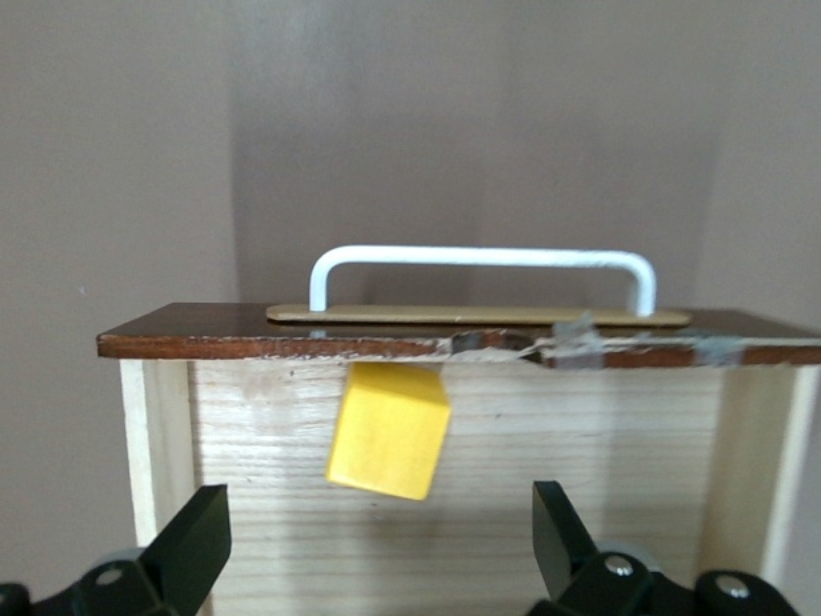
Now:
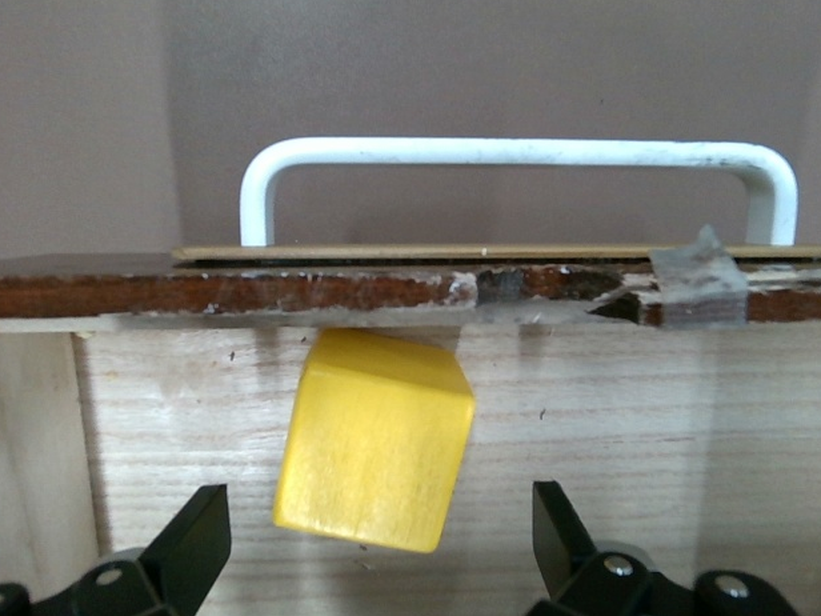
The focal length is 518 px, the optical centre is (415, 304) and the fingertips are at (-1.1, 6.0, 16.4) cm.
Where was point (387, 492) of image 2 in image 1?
[395, 462]
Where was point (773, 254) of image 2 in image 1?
[634, 323]
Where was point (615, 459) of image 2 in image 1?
[547, 447]
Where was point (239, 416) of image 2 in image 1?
[294, 413]
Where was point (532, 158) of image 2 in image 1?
[488, 261]
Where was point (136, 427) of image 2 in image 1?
[225, 419]
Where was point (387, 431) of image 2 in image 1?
[397, 425]
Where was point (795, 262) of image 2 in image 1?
[647, 328]
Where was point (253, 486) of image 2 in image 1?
[302, 460]
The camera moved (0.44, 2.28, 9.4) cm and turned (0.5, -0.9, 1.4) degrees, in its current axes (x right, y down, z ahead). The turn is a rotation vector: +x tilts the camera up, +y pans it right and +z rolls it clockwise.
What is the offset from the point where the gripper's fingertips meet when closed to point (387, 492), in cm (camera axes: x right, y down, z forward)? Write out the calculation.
In image 1: (395, 462)
Lens distortion: small
Without the rotation = (395, 462) rotated by (-0.5, 0.9, -1.4) degrees = (407, 467)
Parallax in y = 467 - 492 = -25 px
Pixels from centre = 467 - 304 = 163 px
Depth = (focal length * move down - pixels from centre * move ahead) / parallax = (518 * 2.28 - 163 * 9.4) / (-25) = (1181.04 - 1532.2) / (-25) = -351.16 / (-25) = 14.0 cm
Right of the camera = (x - centre x) * depth / focal length = (387 - 415) * 14.0 / 518 = -0.8 cm
Down from the camera = (y - centre y) * depth / focal length = (492 - 304) * 14.0 / 518 = 5.1 cm
Offset = (right, down, depth) - fingertips = (-0.8, 5.1, 14.0) - (-1.1, 6.0, 16.4) = (0.3, -0.9, -2.4) cm
Would the fingertips close on that exact spot? maybe
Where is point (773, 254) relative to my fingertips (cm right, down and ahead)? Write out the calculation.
In image 1: (634, 323)
Lens distortion: small
Without the rotation = (634, 323) rotated by (-0.5, 0.9, -1.4) degrees = (644, 322)
Parallax in x = 644 - 773 = -129 px
Pixels from centre = 644 - 415 = 229 px
Depth = (focal length * move right - pixels from centre * move ahead) / parallax = (518 * 0.44 - 229 * 9.4) / (-129) = (227.92 - 2152.6) / (-129) = -1924.68 / (-129) = 14.9 cm
Right of the camera: about 10.5 cm
Down from the camera: about -1.5 cm
Offset = (right, down, depth) - fingertips = (10.5, -1.5, 14.9) - (-1.1, 6.0, 16.4) = (11.6, -7.5, -1.5) cm
Would the fingertips close on that exact spot? no
